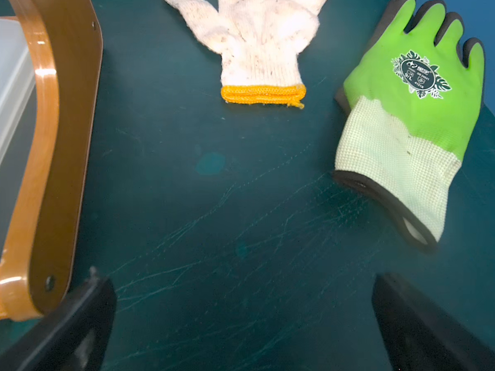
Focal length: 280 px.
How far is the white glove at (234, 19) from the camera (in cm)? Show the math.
True size ~ 14.4 cm
Edges: (166, 1), (311, 41)
Size in pixels = sqrt((311 - 166)**2 + (41 - 1)**2) = 150 px
Distance = focal length * true size / size in pixels = 280 * 14.4 / 150 = 26.9 cm
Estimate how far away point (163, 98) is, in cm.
21.5
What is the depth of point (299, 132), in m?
0.210
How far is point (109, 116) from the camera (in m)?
0.201
